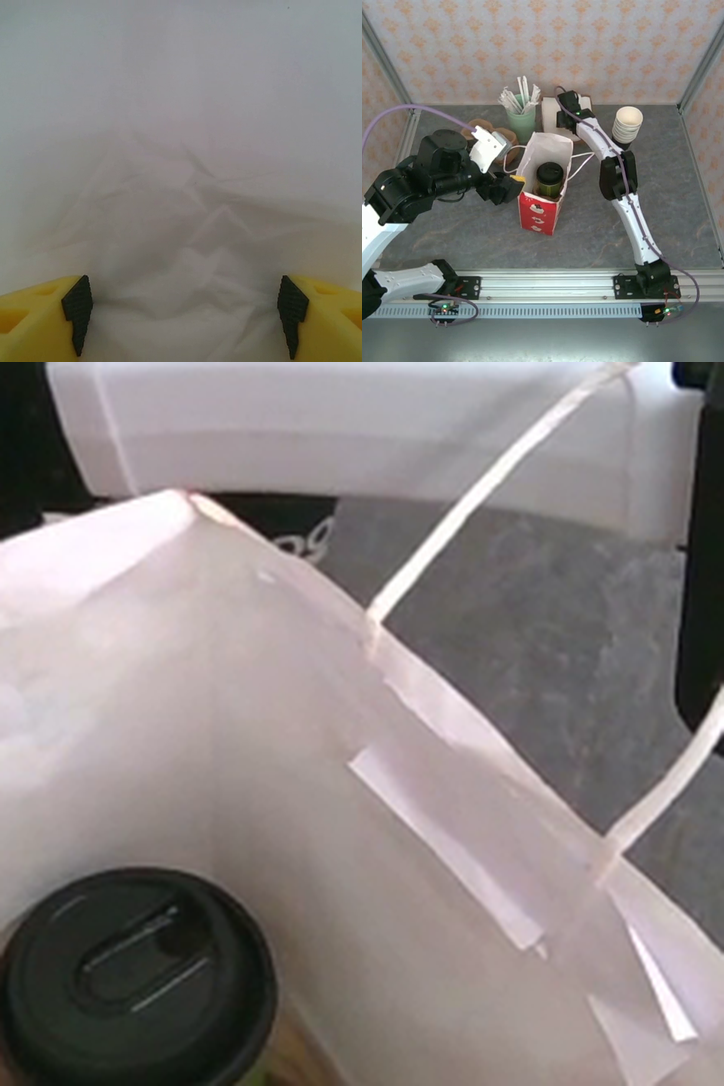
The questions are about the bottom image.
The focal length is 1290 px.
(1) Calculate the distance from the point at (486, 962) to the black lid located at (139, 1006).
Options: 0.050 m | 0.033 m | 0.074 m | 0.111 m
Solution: 0.111 m
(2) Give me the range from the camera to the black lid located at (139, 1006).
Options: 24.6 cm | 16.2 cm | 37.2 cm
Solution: 37.2 cm
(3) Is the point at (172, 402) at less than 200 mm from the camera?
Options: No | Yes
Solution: No
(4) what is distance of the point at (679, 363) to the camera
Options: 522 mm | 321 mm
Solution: 321 mm
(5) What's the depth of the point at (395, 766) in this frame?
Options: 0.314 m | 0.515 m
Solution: 0.314 m
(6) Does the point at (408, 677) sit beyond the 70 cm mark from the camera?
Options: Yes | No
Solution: No
